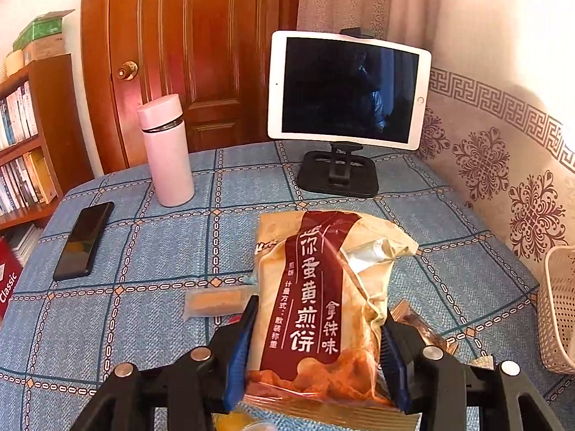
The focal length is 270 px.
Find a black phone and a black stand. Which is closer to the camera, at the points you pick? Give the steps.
Black phone: pixel (87, 235), depth ~ 30.3 cm
Black stand: pixel (338, 172), depth ~ 43.4 cm
Compare the depths: 30.3 < 43.4
Closer to the camera: black phone
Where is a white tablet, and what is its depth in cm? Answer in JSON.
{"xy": [333, 87], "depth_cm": 34.7}
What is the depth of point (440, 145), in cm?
47.7
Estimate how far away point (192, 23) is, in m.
0.61
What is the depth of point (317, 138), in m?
0.39
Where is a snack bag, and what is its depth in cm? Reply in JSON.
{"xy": [316, 338], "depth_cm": 8.2}
